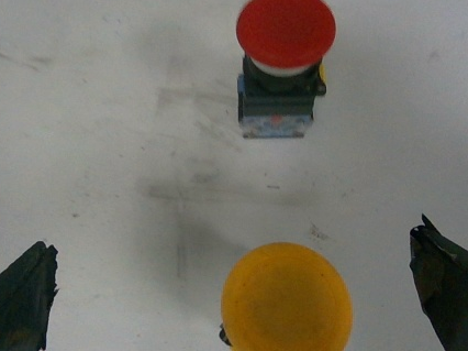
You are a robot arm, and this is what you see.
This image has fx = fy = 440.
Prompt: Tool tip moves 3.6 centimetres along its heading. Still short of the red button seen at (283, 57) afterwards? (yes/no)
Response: Yes

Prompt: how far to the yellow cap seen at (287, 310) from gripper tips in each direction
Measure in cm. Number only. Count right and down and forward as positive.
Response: 2.4, 3.5, 1.0

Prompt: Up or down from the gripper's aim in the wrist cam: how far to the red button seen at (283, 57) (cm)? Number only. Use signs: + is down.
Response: -1.6

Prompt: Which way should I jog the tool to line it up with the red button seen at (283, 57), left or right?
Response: right

